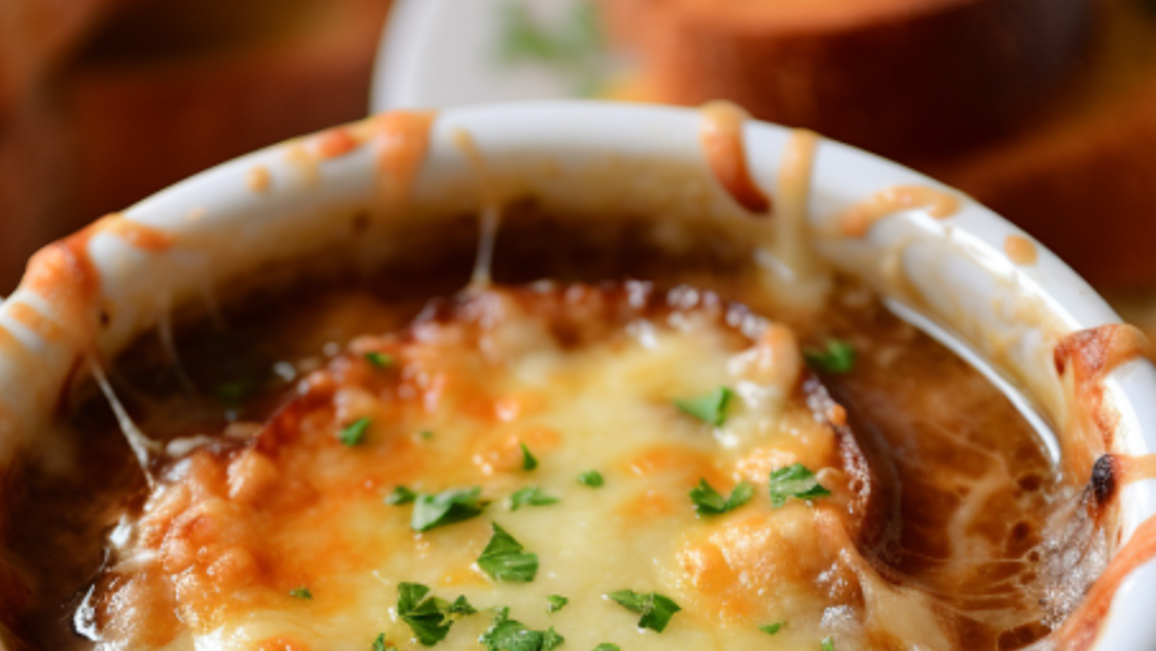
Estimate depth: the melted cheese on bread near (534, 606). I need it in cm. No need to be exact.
Looks like 27 centimeters.
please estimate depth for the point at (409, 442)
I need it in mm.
The point at (409, 442) sits about 295 millimeters away.
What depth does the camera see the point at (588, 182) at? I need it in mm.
Its depth is about 307 millimeters.
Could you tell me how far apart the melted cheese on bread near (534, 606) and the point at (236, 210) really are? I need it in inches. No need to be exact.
Looks like 2 inches.
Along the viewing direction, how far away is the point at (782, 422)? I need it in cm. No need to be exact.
Somewhere near 30 centimeters.
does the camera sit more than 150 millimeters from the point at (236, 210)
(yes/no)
yes
